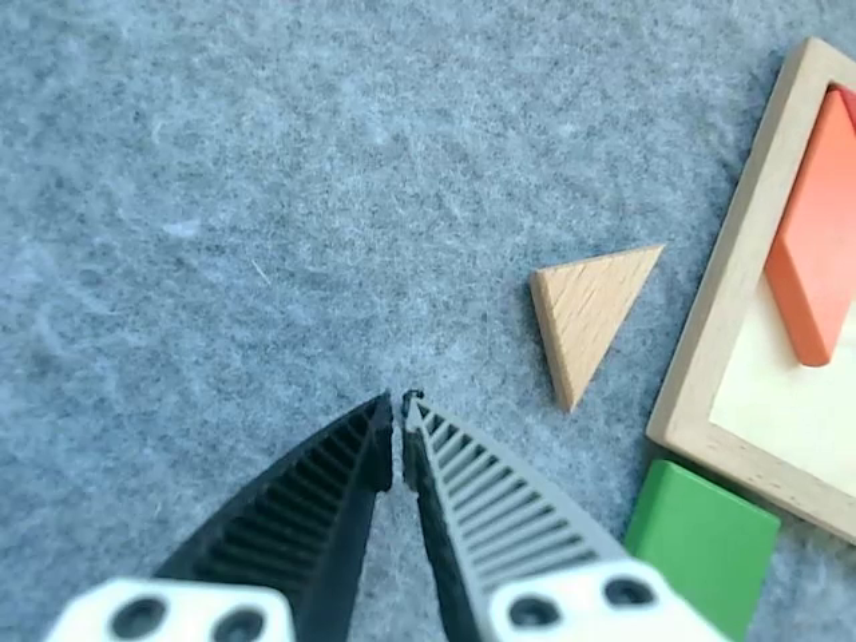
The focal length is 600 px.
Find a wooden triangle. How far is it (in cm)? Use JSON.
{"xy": [583, 300], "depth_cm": 14.1}
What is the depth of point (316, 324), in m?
0.137
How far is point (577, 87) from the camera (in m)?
0.158
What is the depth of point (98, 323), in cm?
12.9
